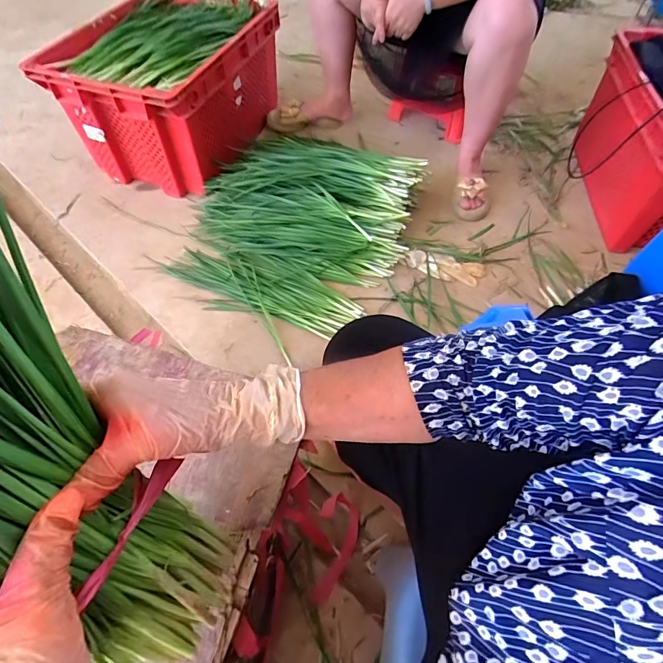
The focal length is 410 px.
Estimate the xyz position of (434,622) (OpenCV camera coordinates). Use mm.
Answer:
(86, 243, 343)

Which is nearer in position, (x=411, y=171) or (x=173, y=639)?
(x=173, y=639)

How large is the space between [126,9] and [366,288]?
1206 mm

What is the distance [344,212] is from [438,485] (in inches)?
32.07

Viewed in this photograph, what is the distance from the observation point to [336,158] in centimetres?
109.3

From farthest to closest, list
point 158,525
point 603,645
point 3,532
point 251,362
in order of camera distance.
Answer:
point 251,362
point 158,525
point 3,532
point 603,645

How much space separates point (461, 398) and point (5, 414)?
0.972ft

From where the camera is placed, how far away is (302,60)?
1.78 meters

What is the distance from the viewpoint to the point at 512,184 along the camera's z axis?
124.2 cm

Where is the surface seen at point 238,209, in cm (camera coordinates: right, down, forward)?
(-25.5, -33.3, 112.3)

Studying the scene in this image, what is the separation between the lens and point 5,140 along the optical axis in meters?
1.36

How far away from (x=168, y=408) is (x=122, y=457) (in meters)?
0.04

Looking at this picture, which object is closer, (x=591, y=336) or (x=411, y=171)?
(x=591, y=336)

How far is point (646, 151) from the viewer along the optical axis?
0.92 m

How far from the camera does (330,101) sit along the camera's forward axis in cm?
133.4

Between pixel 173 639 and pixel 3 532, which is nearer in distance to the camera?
pixel 3 532

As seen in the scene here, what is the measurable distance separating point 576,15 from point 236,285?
6.318ft

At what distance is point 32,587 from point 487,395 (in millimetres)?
298

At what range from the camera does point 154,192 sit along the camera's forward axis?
48.86 inches

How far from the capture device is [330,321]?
0.96 m

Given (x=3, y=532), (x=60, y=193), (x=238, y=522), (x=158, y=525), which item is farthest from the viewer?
(x=60, y=193)

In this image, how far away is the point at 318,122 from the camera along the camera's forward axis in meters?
1.42

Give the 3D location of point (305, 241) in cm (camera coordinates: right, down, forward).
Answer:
(-6.7, -23.3, 107.0)
